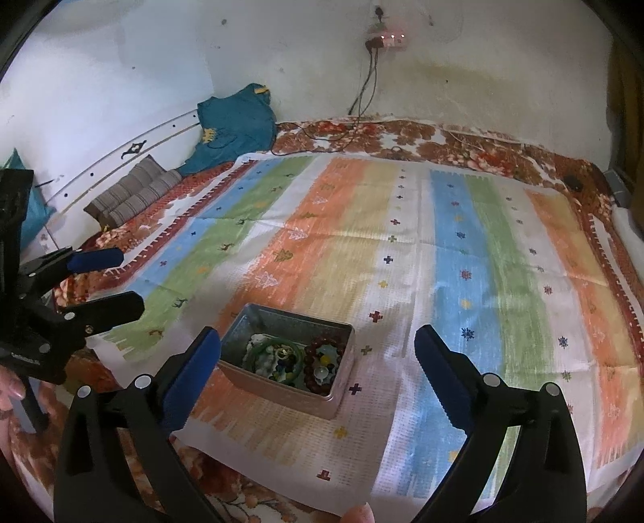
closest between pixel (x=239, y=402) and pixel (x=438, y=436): pixel (x=438, y=436)
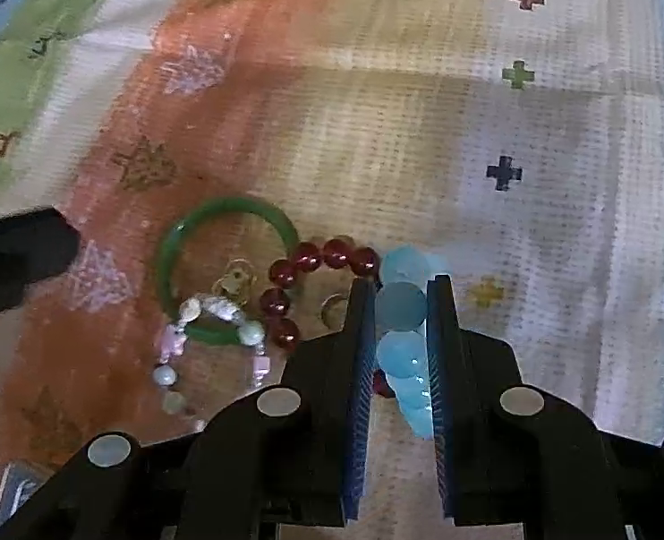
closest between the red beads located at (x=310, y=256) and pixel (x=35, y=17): the red beads located at (x=310, y=256)
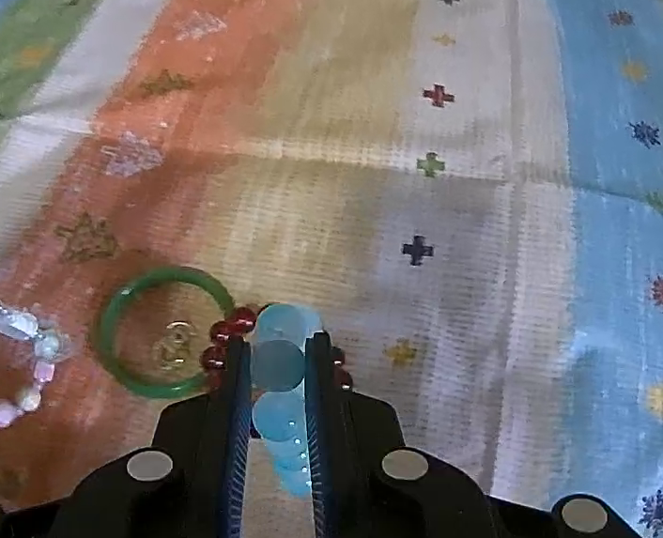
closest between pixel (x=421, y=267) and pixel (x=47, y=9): pixel (x=421, y=267)
